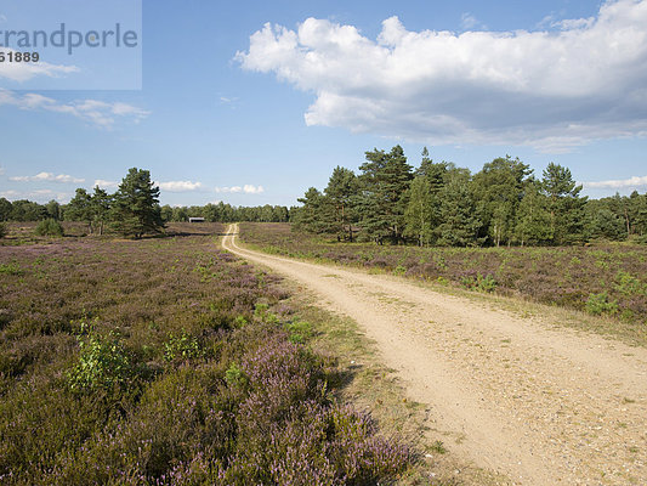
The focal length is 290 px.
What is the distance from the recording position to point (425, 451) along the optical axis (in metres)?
4.03

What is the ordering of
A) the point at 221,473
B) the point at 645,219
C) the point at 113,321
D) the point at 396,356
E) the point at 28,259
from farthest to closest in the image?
the point at 645,219
the point at 28,259
the point at 113,321
the point at 396,356
the point at 221,473

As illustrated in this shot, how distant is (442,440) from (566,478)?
4.63ft

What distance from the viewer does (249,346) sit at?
681 centimetres

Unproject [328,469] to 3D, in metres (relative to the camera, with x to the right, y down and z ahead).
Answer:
(0.06, 2.54, 3.21)

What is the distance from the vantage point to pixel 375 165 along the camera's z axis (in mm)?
47360

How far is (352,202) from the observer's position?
154 ft

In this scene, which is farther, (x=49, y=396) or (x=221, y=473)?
(x=49, y=396)

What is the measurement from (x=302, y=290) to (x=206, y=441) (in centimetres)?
1067

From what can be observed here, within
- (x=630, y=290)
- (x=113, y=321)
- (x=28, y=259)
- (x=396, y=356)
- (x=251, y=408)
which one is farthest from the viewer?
(x=28, y=259)

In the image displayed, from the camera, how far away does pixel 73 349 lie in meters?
6.24

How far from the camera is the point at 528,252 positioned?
96.2 ft

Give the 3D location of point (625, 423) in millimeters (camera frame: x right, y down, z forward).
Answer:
(4645, 2770, 4402)

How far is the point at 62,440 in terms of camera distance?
11.6ft

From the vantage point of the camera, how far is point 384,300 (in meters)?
12.1

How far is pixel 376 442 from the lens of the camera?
3.76m

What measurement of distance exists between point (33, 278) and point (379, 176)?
134 ft

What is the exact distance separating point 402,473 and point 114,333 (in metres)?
7.24

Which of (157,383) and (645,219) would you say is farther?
(645,219)

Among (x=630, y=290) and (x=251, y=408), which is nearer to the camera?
(x=251, y=408)

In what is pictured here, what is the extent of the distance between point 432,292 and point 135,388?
39.9 ft

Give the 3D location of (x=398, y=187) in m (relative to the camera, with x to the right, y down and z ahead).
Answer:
(11.38, -8.33, 43.21)

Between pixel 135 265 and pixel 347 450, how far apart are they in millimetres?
21819
